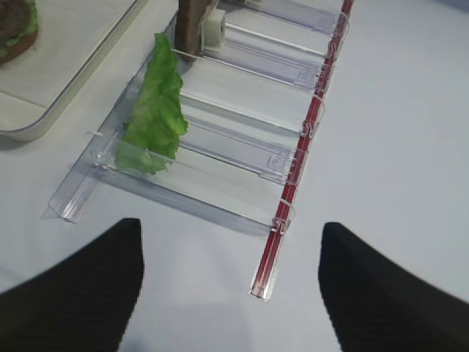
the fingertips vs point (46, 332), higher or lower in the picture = higher
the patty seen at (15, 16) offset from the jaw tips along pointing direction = 275 mm
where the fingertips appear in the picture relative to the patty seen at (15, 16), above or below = below
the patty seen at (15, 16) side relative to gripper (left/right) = left
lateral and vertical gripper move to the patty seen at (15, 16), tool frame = left by 212 mm, up by 73 mm
